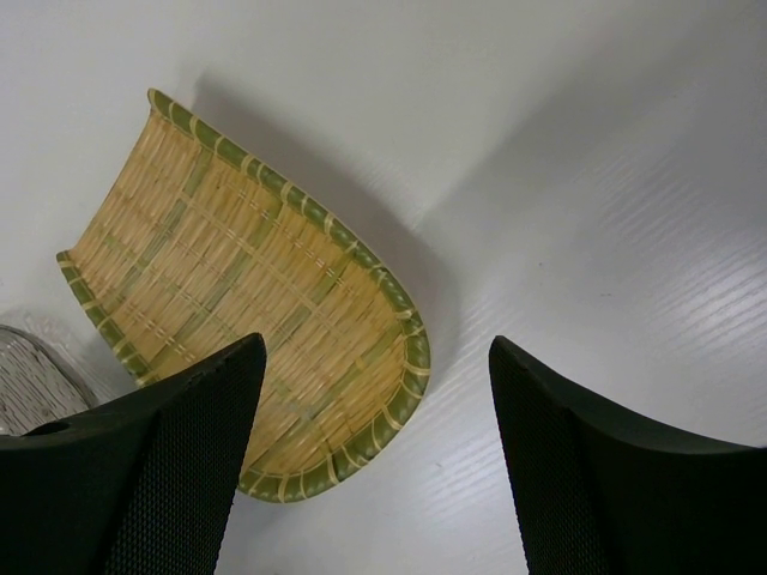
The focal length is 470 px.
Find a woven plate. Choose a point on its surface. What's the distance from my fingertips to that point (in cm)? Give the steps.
Where the fingertips would meet: pixel (375, 344), depth: about 14.9 cm
Woven plate: pixel (204, 250), depth: about 26.3 cm
Ahead = object depth - fingertip depth = 26.3 - 14.9 = 11.4 cm
Right of the fingertips: about -10.1 cm
Down from the fingertips: about -3.8 cm
Distance = sqrt(ahead^2 + right^2 + down^2) = sqrt(11.4^2 + (-10.1)^2 + (-3.8)^2) = 15.7 cm
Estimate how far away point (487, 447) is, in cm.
26.3
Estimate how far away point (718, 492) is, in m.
0.048
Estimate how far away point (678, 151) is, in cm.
20.4
